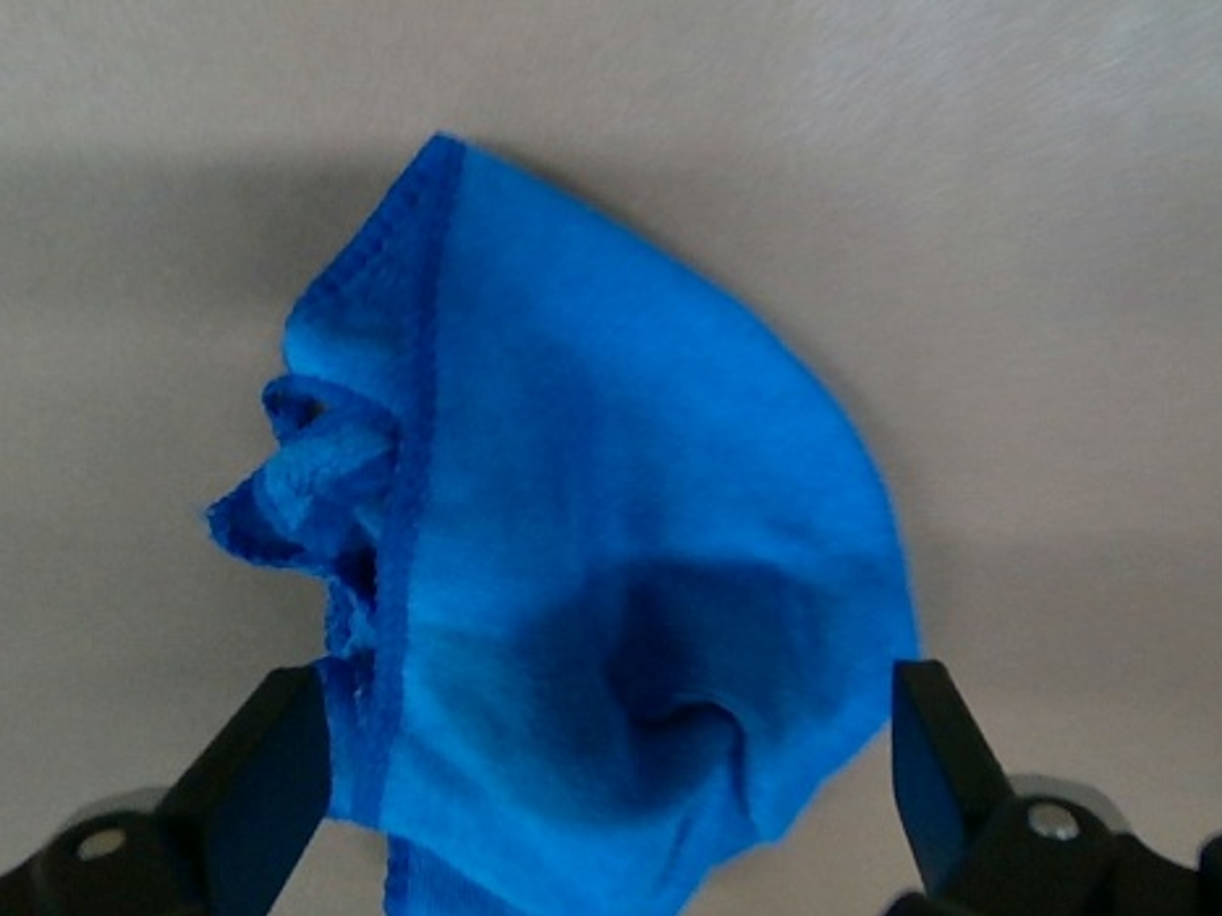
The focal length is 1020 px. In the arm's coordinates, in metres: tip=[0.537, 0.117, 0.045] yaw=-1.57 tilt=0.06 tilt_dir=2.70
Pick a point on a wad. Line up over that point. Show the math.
Wad: pixel (592, 658)
Going straight down, the gripper lands at: (618, 623)
Gap right in the picture ≈ -0.004 m
Gap up in the picture ≈ -0.005 m
Picture right, in the arm's axes = (cos(yaw), sin(yaw)) = (cos(-1.57), sin(-1.57)) = (0.001, -1.000)
Picture up, in the arm's axes = (-sin(yaw), cos(yaw)) = (1.000, 0.001)
Move = gap right × picture right + gap up × picture up = -0.004 × (0.001, -1.000) + (-0.005) × (1.000, 0.001) = (-0.005, 0.004) m
New position = tip + move = (0.537, 0.117) + (-0.005, 0.004) = (0.532, 0.121) m
Length of the move = √((-0.005)² + 0.004²) = 0.006 m
Already lined up (within 0.02 m)? 0.006 < 0.02, so yes
